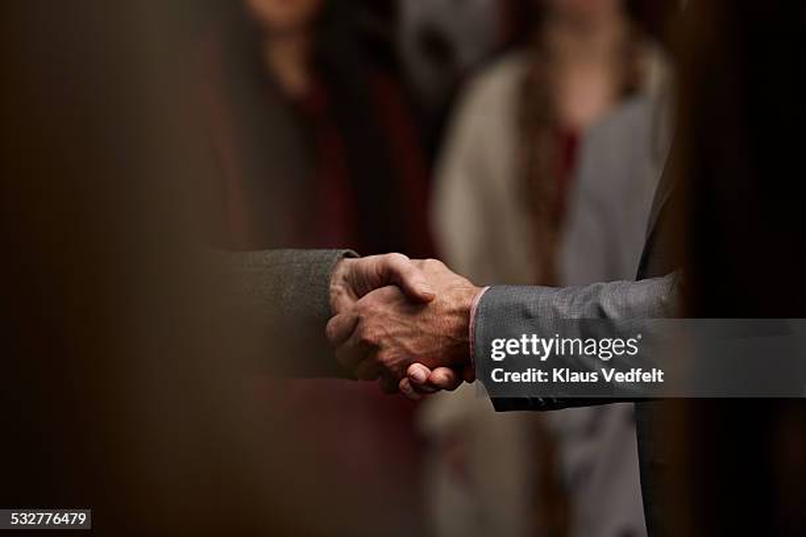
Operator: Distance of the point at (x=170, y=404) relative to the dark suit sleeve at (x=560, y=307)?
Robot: About 49.2 cm.
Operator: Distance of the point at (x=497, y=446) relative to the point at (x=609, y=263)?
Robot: About 27.9 cm.
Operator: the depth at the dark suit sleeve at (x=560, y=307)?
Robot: That's 238.2 cm.
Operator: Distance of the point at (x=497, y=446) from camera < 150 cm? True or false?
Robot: False.
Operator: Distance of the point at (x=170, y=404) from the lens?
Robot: Approximately 262.7 cm.
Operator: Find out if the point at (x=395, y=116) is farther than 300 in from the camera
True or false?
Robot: False.
